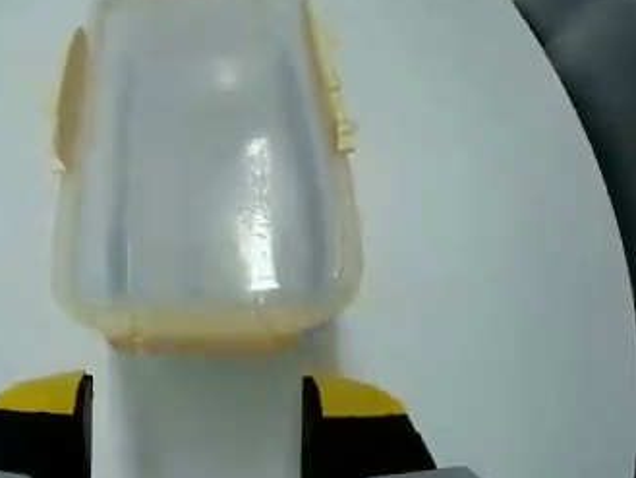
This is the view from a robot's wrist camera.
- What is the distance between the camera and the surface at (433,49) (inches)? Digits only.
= 10.2
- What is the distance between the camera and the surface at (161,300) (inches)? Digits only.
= 7.5
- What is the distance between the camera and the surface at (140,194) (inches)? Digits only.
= 8.0
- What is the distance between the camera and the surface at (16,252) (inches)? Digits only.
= 7.3
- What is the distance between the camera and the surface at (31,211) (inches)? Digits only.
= 7.6
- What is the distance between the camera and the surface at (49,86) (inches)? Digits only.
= 8.4
